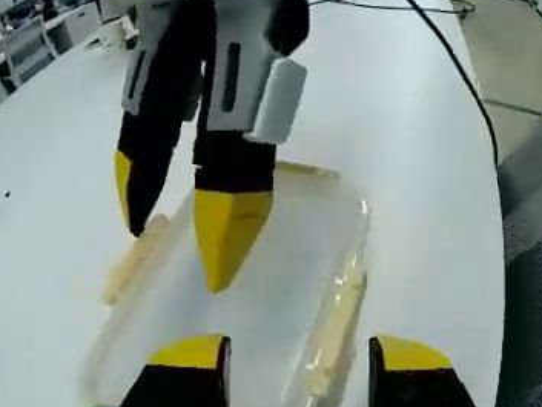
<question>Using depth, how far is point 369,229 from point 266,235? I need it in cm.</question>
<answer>7.9</answer>
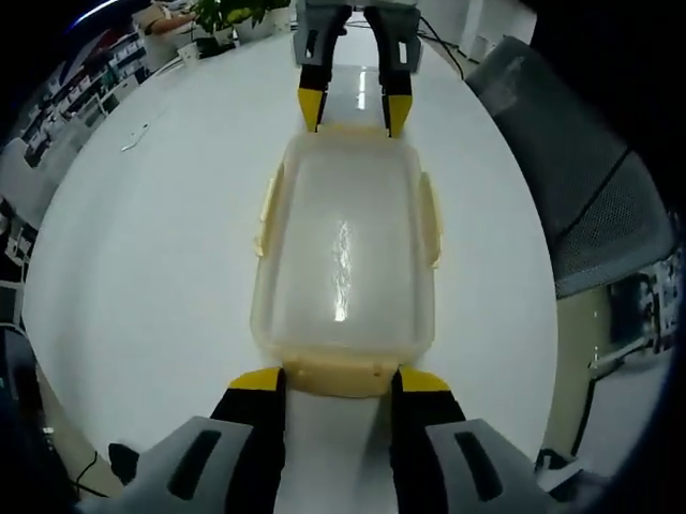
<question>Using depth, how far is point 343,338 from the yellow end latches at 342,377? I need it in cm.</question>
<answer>2.5</answer>
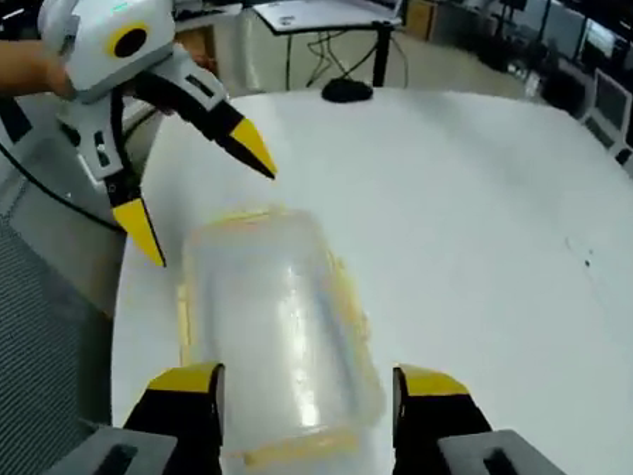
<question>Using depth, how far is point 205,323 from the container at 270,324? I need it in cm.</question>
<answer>5.8</answer>
